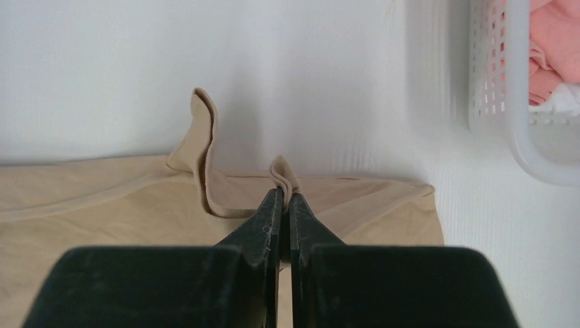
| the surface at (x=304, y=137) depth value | 28.4 centimetres |
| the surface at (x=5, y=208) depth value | 27.6 centimetres |
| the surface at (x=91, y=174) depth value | 27.8 centimetres |
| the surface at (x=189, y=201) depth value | 27.5 centimetres |
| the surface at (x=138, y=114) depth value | 28.4 centimetres |
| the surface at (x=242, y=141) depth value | 28.4 centimetres |
